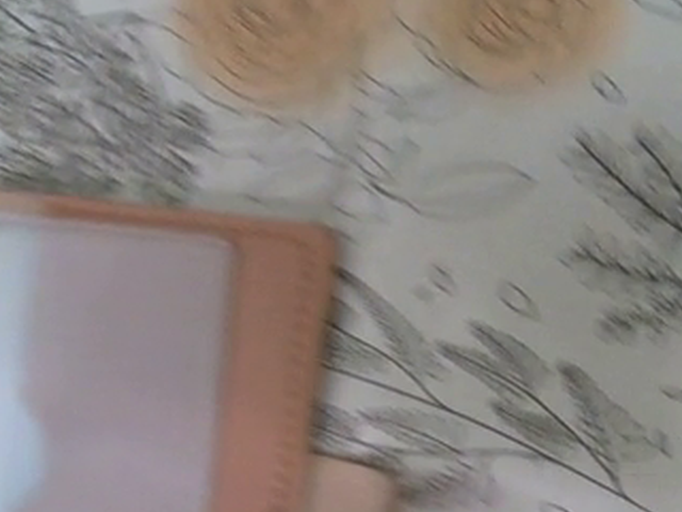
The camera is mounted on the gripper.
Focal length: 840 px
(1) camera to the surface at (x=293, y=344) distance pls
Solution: Estimated at 15.2 cm.
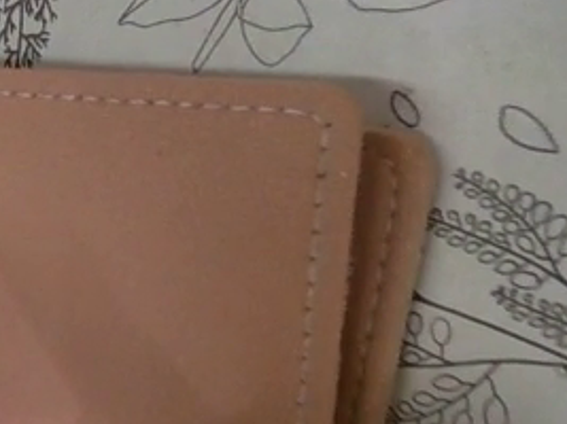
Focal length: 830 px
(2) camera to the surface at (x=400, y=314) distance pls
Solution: Estimated at 9.8 cm.
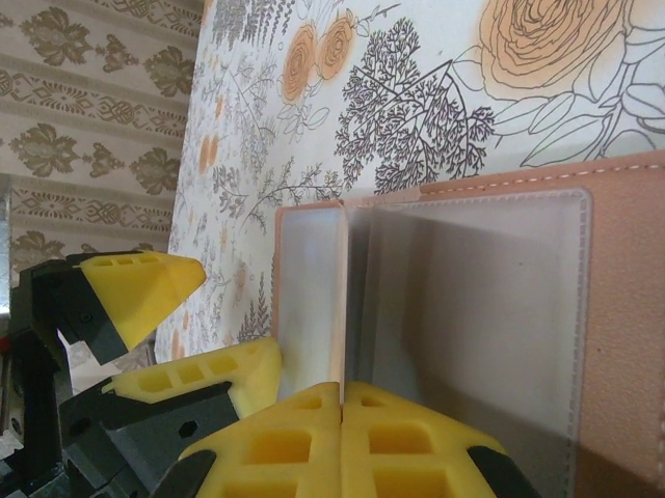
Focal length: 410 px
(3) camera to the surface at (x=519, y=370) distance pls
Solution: Estimated at 8.0 cm.
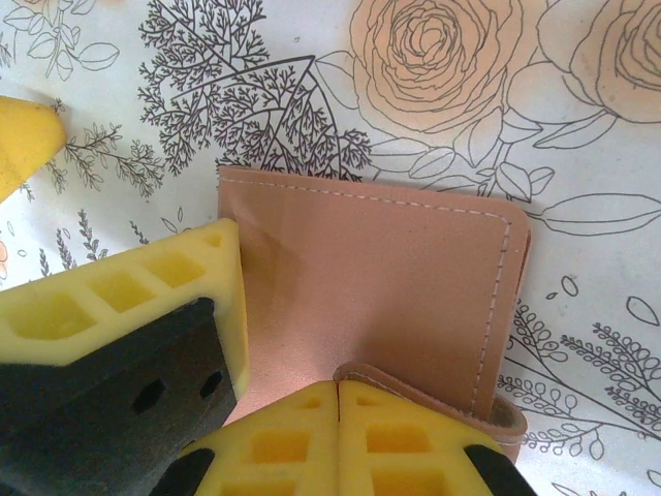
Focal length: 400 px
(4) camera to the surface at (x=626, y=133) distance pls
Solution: Estimated at 7.3 cm.
